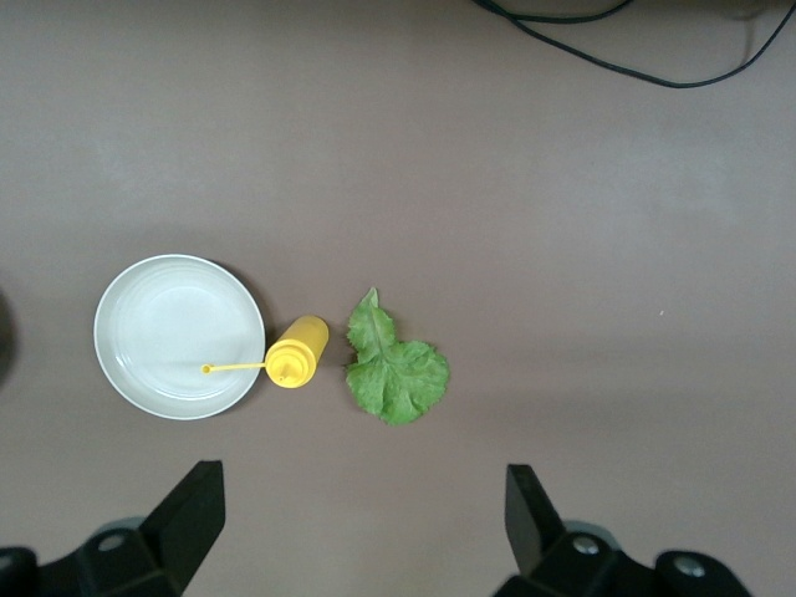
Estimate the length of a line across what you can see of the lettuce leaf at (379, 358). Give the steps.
True size ≈ 14.5 cm
Edge pixels: (347, 326), (428, 409)
Size in the image = √((428 - 347)² + (409 - 326)²) = 116 px
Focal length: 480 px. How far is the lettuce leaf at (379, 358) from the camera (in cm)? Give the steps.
Distance = focal length × true size / size in the image = 480 × 14.5 / 116 = 60.0 cm
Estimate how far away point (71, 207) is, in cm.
56.2
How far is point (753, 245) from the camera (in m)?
0.596
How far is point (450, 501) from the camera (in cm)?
63.0
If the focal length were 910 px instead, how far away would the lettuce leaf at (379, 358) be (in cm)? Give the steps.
Distance = focal length × true size / size in the image = 910 × 14.5 / 116 = 113.8 cm
